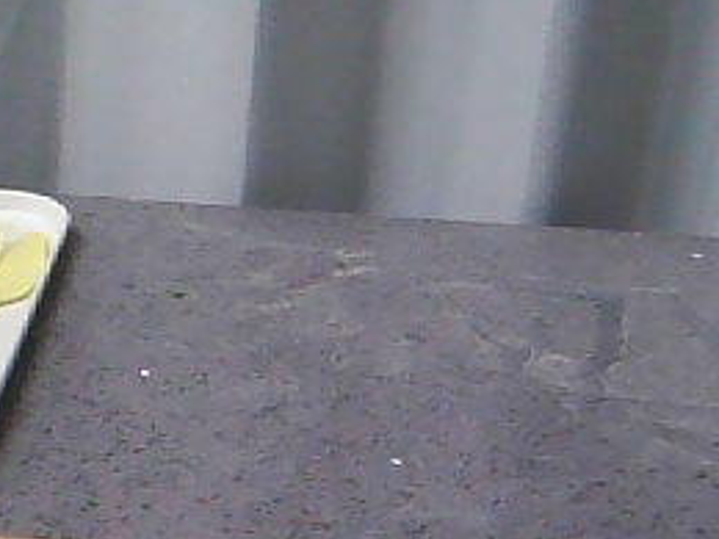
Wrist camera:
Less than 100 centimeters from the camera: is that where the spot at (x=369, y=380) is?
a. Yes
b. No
a
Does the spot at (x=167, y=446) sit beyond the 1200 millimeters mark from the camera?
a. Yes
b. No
b
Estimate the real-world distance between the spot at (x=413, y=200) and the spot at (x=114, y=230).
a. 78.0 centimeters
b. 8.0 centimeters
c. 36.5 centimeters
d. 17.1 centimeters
d
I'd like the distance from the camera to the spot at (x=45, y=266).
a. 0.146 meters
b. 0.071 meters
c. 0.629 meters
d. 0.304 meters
c
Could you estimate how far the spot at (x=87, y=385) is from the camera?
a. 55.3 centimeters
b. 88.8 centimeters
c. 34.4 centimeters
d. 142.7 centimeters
a
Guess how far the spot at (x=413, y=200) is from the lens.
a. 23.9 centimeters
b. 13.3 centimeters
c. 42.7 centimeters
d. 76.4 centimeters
d
